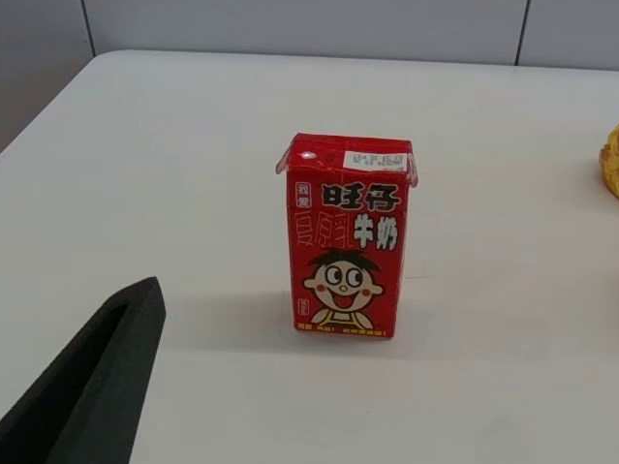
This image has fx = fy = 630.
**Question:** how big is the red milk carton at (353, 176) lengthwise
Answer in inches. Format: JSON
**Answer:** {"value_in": 3.5}

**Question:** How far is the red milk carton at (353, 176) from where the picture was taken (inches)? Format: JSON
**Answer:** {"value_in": 9.6}

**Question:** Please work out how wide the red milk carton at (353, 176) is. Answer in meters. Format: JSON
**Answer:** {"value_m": 0.049}

